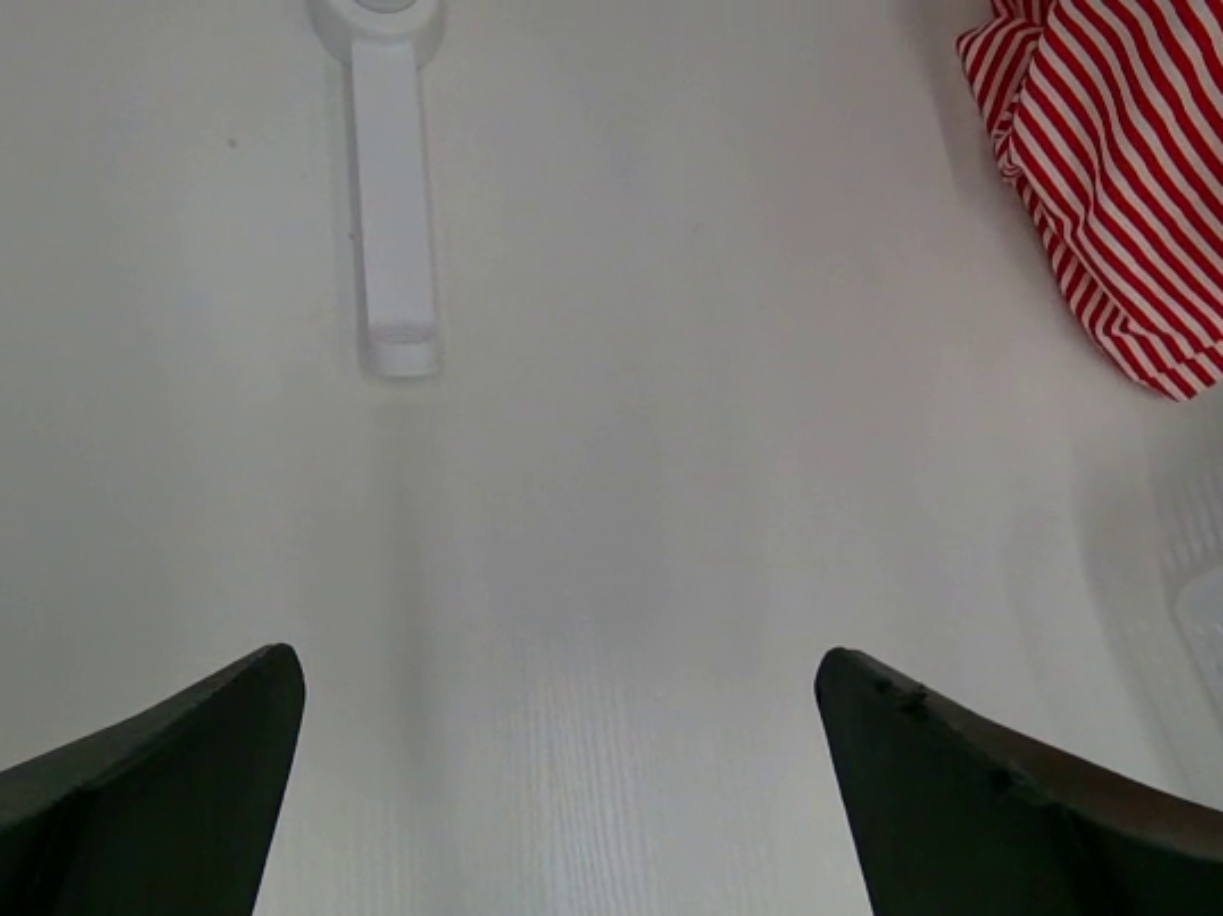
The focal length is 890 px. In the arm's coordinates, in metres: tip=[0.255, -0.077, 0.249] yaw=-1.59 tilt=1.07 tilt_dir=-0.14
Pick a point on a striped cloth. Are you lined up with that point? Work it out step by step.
Striped cloth: pixel (1144, 119)
Spot straight below the gripper: (450, 700)
Offset right in the picture ≈ 0.306 m
Offset up in the picture ≈ 0.274 m
Picture right, in the arm's axes = (cos(yaw), sin(yaw)) = (cos(-1.59), sin(-1.59)) = (-0.019, -1.000)
Picture up, in the arm's axes = (-sin(yaw), cos(yaw)) = (1.000, -0.019)
Move = offset right * picture right + offset up * picture up = 0.306 * (-0.019, -1.000) + 0.274 * (1.000, -0.019) = (0.268, -0.311) m
New position = tip + move = (0.255, -0.077) + (0.268, -0.311) = (0.523, -0.388) m
Distance to move = sqrt(0.268^2 + (-0.311)^2) = 0.411 m
Lined up (within 0.02 m)? 0.411 >= 0.02, so no
